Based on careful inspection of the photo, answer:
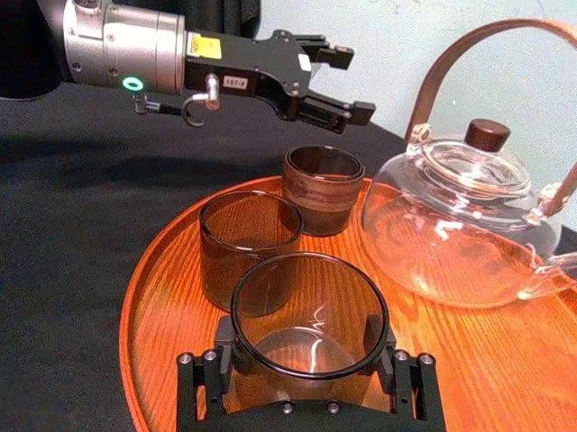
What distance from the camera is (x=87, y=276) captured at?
258mm

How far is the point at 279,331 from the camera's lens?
19.5 cm

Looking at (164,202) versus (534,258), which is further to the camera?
(164,202)

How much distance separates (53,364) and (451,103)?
1.738 ft

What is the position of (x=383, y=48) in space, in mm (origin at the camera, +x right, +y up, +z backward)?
(153, 285, -579)

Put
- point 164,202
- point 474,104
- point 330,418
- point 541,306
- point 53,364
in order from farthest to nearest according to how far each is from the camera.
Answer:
point 474,104 > point 164,202 > point 541,306 > point 53,364 > point 330,418

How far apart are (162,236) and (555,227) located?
0.940ft

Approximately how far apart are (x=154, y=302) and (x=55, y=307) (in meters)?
0.06

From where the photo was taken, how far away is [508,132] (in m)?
0.24

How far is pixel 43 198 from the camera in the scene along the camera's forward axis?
0.33 metres

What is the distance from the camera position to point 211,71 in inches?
10.83

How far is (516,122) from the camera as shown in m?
0.43

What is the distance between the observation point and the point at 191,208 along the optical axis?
315mm

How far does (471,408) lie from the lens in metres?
0.20

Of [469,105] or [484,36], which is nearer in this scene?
[484,36]

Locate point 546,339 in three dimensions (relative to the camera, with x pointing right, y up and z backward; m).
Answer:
(0.183, -0.085, -0.252)

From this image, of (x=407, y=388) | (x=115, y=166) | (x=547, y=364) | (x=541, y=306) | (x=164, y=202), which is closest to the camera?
(x=407, y=388)

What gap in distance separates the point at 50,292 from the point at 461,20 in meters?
0.54

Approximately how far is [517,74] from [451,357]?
364mm

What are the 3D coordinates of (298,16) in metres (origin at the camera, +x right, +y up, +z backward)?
(0.018, 0.437, -0.749)

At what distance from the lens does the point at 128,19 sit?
0.25 m

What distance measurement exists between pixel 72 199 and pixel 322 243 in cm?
24.0

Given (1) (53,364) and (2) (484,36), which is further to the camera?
(2) (484,36)
